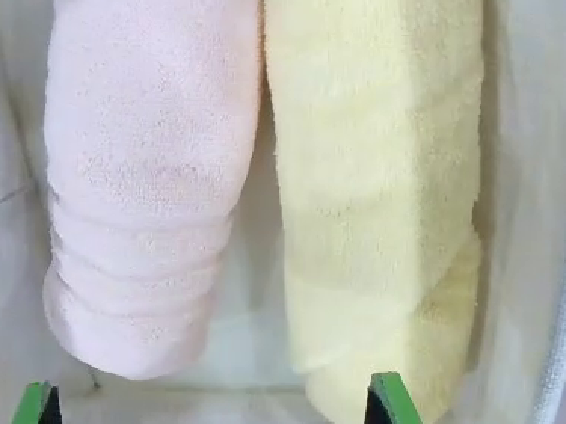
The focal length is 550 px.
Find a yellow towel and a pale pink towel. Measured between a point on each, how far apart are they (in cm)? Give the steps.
Yellow towel: pixel (373, 157), depth ≈ 16.5 cm
Pale pink towel: pixel (154, 157), depth ≈ 18.3 cm
Offset across the image ≈ 7.0 cm
Depth offset = 18.3 − 16.5 = 1.8 cm
Straight-line distance = √(offset across the image² + depth offset²) = √(7.0² + 1.8²) = 7.2 cm
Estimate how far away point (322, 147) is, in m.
0.17
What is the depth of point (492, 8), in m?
0.15
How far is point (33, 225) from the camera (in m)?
0.27
